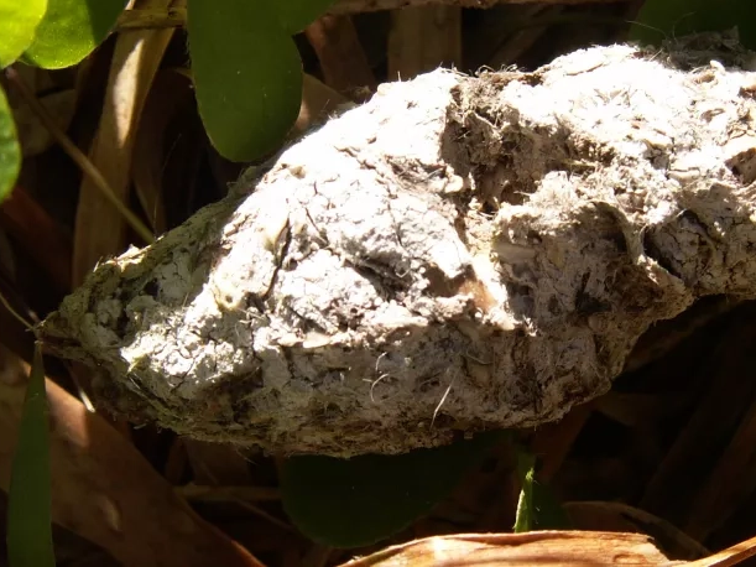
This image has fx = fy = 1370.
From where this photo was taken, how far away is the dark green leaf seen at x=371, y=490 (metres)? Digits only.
0.095
